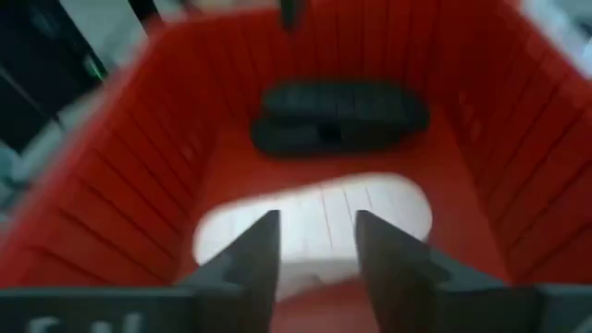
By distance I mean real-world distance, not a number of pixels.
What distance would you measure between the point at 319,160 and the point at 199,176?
6.67 inches

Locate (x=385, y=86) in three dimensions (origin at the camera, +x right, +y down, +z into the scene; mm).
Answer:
(126, -111, 409)

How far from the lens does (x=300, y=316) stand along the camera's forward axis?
313mm

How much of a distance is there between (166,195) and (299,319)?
0.652 ft

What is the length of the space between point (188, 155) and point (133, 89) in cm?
11.4

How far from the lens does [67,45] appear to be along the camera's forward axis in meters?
0.70

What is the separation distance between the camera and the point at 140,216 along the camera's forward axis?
0.967ft

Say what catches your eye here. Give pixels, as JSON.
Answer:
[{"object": "white slide", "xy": [314, 217]}]

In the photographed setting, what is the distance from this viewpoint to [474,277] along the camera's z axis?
0.202 ft

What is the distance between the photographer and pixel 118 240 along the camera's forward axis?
0.26 meters

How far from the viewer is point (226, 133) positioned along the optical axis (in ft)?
1.58

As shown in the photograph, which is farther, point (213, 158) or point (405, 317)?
point (213, 158)

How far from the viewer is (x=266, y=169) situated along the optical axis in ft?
1.41

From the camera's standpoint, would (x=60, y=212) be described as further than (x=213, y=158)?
No

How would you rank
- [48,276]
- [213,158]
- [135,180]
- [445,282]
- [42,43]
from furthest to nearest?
[42,43] → [213,158] → [135,180] → [48,276] → [445,282]

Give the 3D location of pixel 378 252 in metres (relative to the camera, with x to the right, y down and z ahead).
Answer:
(0.024, 0.024, 0.084)

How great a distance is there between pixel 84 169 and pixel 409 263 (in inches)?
10.18

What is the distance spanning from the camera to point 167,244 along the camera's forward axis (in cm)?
33.3
